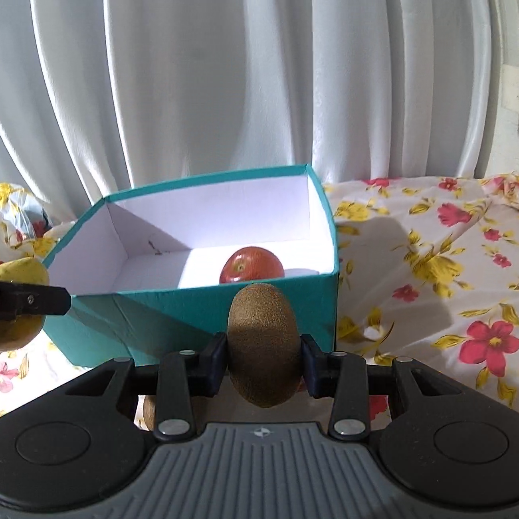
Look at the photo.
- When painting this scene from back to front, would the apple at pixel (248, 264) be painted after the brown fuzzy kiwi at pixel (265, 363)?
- No
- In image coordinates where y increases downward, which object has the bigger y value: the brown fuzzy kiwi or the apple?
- The brown fuzzy kiwi
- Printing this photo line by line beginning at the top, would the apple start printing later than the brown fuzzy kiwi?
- No
